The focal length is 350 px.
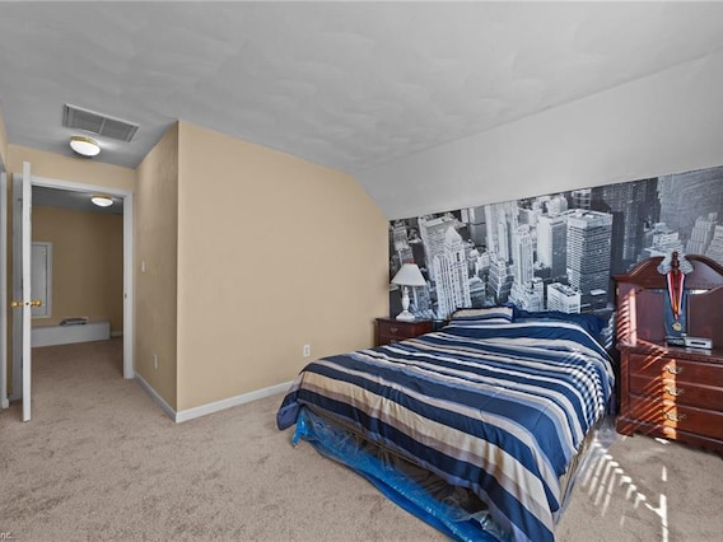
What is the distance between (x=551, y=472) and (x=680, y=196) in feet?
8.33

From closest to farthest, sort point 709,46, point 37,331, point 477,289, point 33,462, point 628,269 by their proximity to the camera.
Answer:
point 709,46
point 33,462
point 628,269
point 477,289
point 37,331

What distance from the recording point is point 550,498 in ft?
4.40

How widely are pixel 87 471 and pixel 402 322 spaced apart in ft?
9.62

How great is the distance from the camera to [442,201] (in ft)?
13.1

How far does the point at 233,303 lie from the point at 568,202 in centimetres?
324

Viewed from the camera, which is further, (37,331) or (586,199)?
(37,331)

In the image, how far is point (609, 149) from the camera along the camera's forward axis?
2681 millimetres

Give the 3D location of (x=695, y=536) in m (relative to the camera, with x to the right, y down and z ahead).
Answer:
(1.48, 1.17, 1.47)

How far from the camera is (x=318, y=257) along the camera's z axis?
393 cm

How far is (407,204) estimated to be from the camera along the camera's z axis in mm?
4303

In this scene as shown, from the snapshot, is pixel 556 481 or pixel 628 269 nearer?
pixel 556 481

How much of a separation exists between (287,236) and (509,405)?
2700 millimetres

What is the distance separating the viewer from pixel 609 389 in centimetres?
250

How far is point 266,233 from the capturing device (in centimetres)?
347

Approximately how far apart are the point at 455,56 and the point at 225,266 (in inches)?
95.9

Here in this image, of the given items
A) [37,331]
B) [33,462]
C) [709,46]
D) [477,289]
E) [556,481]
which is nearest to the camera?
[556,481]

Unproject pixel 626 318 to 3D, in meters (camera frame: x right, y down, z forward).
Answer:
(2.23, 0.40, 2.81)

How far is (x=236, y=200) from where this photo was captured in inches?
128

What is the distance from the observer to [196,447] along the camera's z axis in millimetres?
2417

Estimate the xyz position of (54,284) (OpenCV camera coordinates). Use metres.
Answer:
(-5.38, 0.24, 6.34)

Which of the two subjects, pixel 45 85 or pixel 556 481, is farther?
pixel 45 85

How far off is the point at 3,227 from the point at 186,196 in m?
1.69
